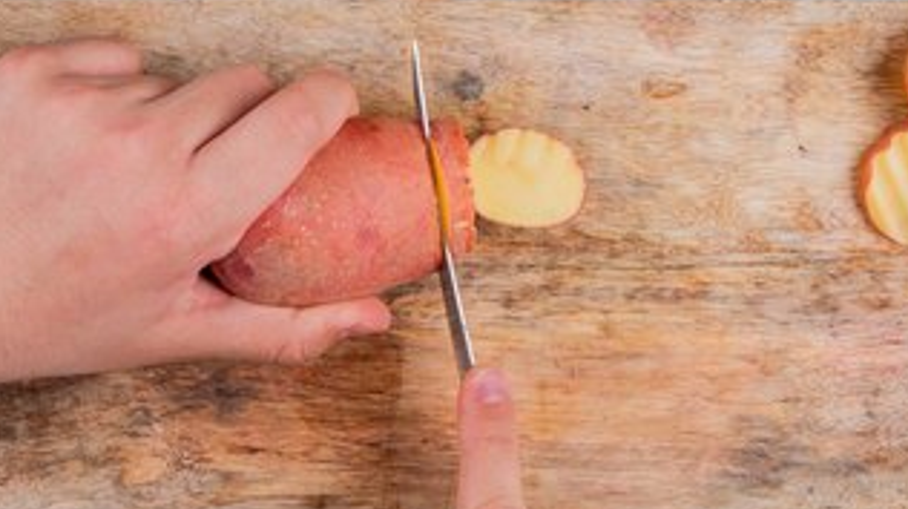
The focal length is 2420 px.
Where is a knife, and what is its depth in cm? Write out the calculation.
Pixel: (443, 225)
Opposite edges: (412, 41), (466, 372)
Size in the image = sqrt((466 - 412)^2 + (372 - 41)^2) = 335 px
Actual size: about 9.4 cm
Distance = focal length * actual size / size in the image = 2420 * 9.4 / 335 = 67.9 cm
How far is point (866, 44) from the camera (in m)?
0.728
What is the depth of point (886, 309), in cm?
72.5
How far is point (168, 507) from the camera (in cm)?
71.6
